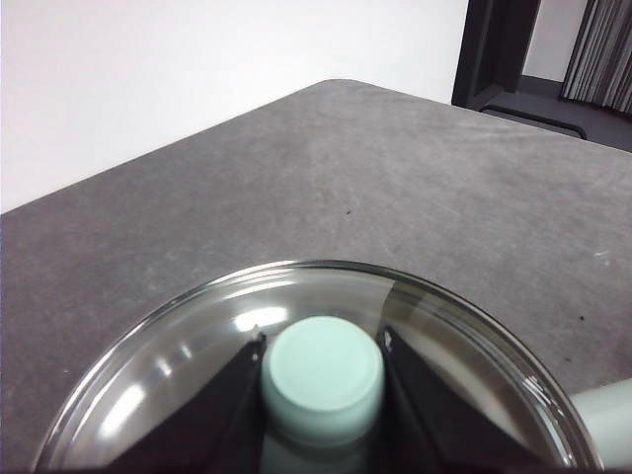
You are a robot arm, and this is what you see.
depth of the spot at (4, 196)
around 0.482 m
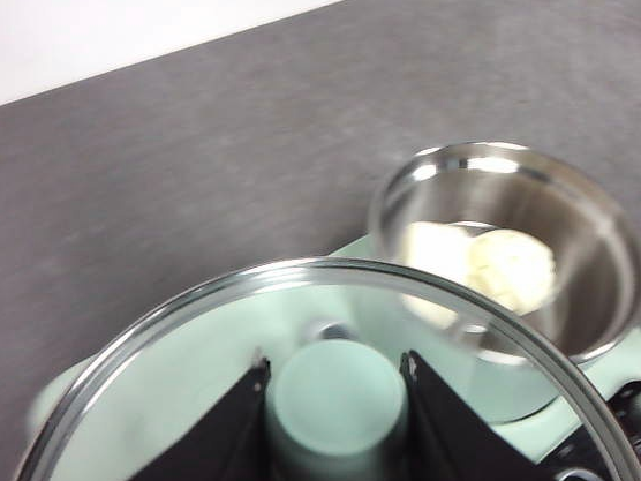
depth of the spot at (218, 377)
around 0.175 m
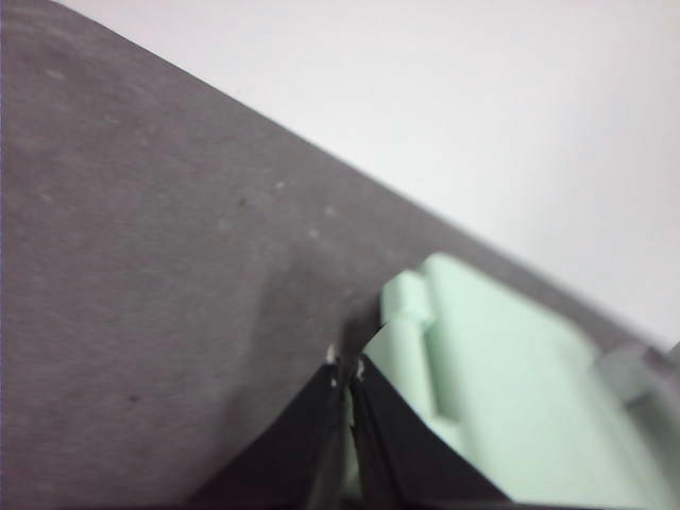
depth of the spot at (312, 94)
around 0.676 m
